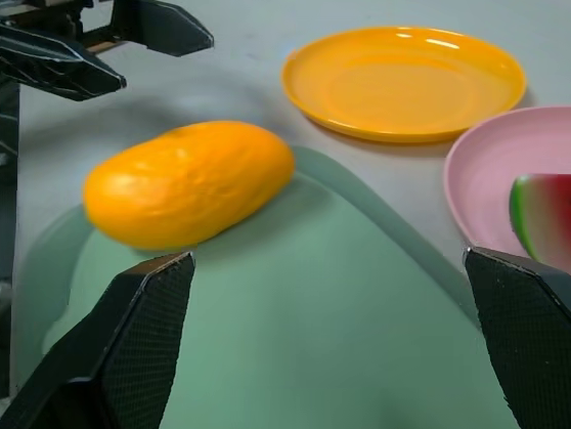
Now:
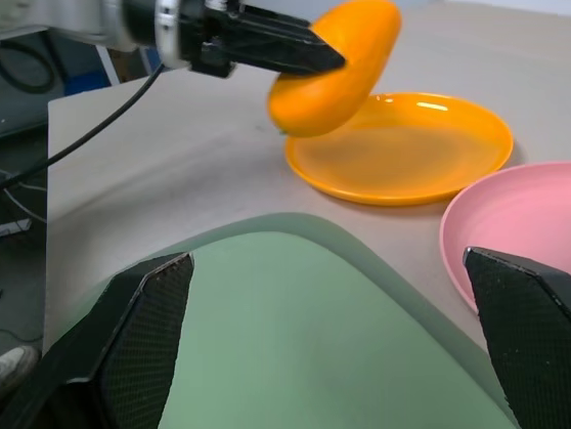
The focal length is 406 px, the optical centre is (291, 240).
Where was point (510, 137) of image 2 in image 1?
[522, 78]
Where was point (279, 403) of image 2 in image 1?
[269, 335]
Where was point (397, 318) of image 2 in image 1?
[395, 256]
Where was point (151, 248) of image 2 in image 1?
hidden
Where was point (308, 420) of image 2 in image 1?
[298, 352]
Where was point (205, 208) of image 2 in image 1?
hidden
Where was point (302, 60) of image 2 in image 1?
out of view
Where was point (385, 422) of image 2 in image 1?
[379, 357]
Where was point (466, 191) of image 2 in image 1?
[474, 129]
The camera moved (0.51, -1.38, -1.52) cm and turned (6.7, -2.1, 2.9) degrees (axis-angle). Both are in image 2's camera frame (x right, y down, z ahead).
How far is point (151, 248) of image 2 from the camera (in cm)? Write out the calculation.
Same point in image 1: hidden, so can't triangulate
Depth by eye ≈ 31.4 cm
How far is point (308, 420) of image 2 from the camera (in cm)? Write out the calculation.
Same point in image 1: (298, 352)
Lens distortion: small
Corrected for the turn = (298, 352) rotated by (-6.7, 2.1, -2.9) degrees = (321, 404)
Parallax in y = 404 − 420 = -16 px
Pixels from centre = 404 − 240 = 164 px
Depth = (focal length × move down − pixels from centre × move ahead) ÷ parallax = (406 × (-1.38) − 164 × (-1.52)) ÷ (-16) = (-560.28 − (-249.28)) ÷ (-16) = -311 ÷ (-16) = 19.4 cm
